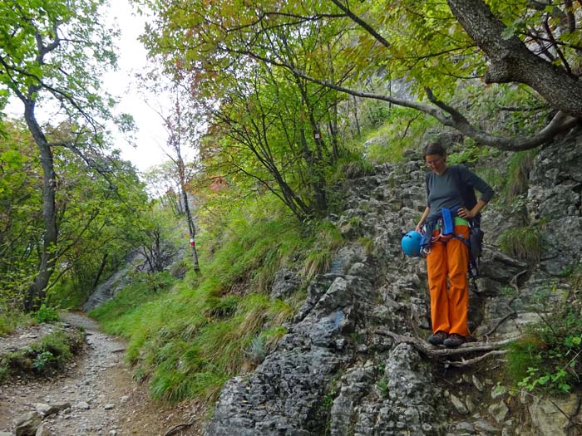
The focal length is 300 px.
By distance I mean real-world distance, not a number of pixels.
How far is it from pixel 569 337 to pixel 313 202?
14.9 ft

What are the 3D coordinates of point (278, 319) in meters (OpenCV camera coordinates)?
(-0.18, 1.47, 4.40)

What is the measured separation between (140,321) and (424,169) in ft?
29.7

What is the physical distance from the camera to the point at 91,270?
21844mm

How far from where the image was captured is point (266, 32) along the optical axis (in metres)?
4.82

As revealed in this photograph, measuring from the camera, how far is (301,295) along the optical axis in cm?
462

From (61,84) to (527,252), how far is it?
43.5 ft

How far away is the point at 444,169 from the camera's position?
355 cm

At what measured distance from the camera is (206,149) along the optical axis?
6.24 m

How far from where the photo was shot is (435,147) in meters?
3.47

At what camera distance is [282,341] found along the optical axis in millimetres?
3787

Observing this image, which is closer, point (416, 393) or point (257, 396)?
point (416, 393)

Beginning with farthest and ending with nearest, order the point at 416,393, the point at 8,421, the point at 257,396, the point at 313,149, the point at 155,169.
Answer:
the point at 155,169, the point at 313,149, the point at 8,421, the point at 257,396, the point at 416,393

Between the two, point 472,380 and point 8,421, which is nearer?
point 472,380

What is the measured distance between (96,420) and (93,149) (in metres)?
6.95

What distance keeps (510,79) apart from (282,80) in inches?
153

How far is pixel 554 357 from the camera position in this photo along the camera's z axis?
2.36 m

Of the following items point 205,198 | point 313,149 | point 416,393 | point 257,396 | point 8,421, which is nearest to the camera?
point 416,393

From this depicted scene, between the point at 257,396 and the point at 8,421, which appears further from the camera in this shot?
the point at 8,421

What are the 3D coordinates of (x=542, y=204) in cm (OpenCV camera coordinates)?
(314, -17, 379)

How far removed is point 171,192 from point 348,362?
9.36 m

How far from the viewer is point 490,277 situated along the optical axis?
11.8ft

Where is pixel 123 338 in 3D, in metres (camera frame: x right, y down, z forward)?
(-5.48, 3.95, 9.92)
